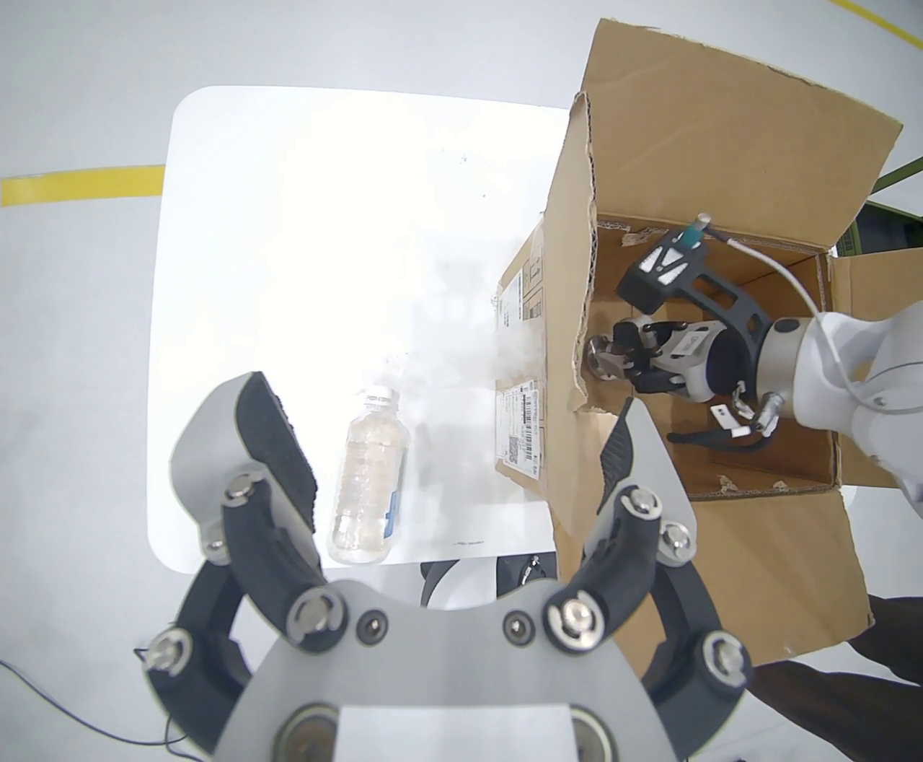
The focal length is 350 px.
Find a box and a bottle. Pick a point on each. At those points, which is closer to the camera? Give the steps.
Box: pixel (721, 130), depth ≈ 24.3 cm
Bottle: pixel (367, 480), depth ≈ 35.3 cm
Comparison: 24.3 < 35.3
Closer to the camera: box
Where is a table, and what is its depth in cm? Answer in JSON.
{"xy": [288, 216], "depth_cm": 41.2}
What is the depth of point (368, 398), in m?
0.39
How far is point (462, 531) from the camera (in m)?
0.41
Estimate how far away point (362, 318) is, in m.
0.42
